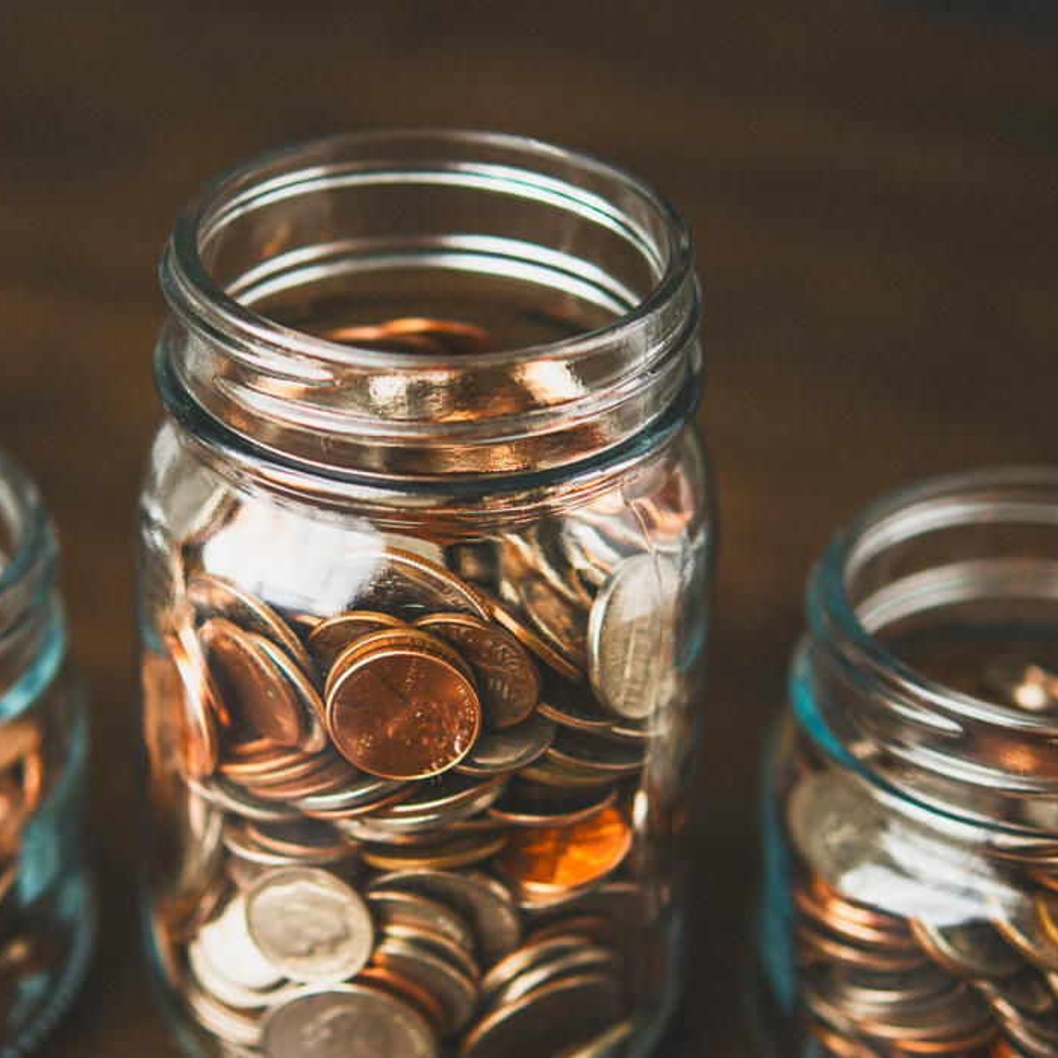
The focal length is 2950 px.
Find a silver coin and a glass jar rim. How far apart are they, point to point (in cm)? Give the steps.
Silver coin: at (636, 637), depth ≈ 37.7 cm
Glass jar rim: at (444, 155), depth ≈ 41.1 cm
Difference across the image ≈ 7.0 cm
Depth difference = 41.1 - 37.7 = 3.4 cm
Straight-line distance = sqrt(difference across the image^2 + depth difference^2) = sqrt(7.0^2 + 3.4^2) = 7.8 cm
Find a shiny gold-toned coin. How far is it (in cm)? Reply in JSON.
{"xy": [403, 713], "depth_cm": 36.2}
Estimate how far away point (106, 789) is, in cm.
46.9
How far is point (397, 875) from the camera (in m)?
0.377
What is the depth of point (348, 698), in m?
0.364
